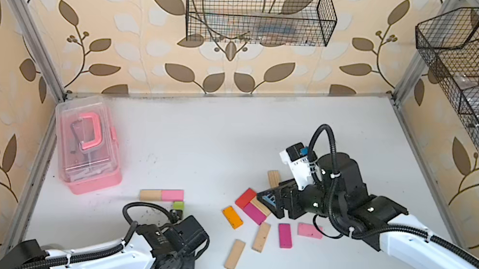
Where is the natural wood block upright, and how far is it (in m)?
(263, 231), 0.917 m
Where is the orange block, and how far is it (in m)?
(235, 221), 0.932 m
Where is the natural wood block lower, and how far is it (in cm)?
(237, 247), 89.0 cm
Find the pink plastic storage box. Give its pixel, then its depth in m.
(88, 140), 0.960 m
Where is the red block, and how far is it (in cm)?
(242, 200), 96.8 cm
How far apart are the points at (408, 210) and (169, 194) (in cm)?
59.5
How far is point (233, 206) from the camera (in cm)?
96.5
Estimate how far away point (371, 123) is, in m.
1.158
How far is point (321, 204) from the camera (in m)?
0.682
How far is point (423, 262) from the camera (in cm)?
51.7
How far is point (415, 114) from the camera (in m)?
1.195
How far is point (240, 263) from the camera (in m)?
0.867
